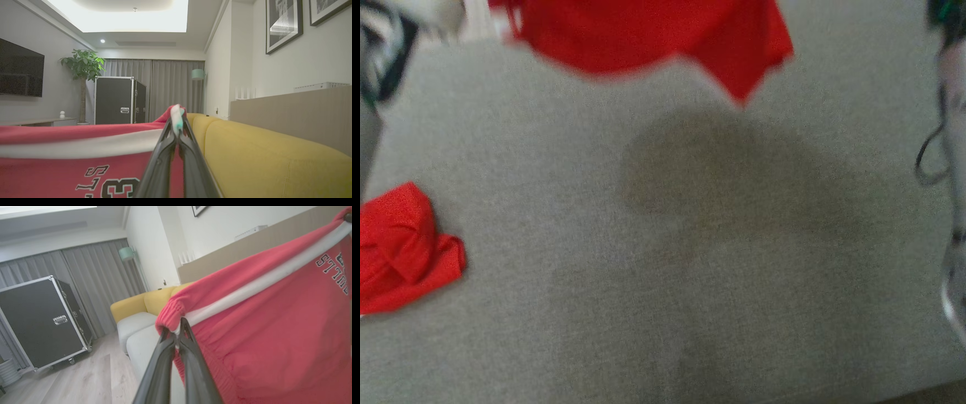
Prompt: Who is nearer to the camera, the black flight case near (41, 321) or the surface at (152, 285)?
Response: The black flight case near (41, 321)

Prompt: Tell me how far into the scene the surface at (124, 306) sits, measured from the camera.
Response: Around 8.2 feet

Prompt: How far from the camera would you say the surface at (42, 319) is?
Response: Around 5.7 feet

Prompt: Distance of the surface at (116, 225) from the lens?
Response: Around 9.9 feet

Prompt: Distance of the surface at (39, 239) from the lens?
Response: Around 8.0 feet

Prompt: Of the surface at (210, 247) and the surface at (132, 245), which sits deeper in the scene?
Response: The surface at (132, 245)

